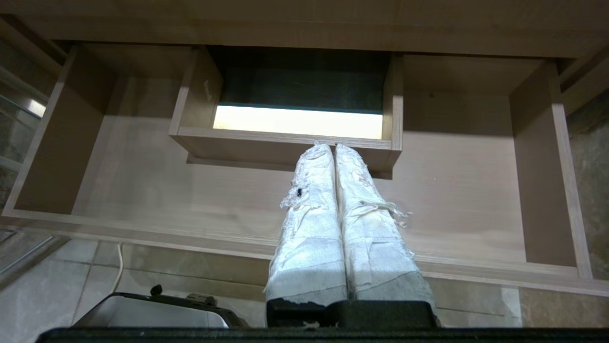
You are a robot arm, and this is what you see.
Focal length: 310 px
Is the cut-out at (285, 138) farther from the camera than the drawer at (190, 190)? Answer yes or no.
No

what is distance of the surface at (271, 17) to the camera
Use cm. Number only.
44.8

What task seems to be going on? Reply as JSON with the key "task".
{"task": "opening or closing a drawer"}

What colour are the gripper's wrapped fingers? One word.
White

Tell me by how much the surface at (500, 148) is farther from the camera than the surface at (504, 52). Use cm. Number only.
12.6

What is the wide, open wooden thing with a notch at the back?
An empty drawer

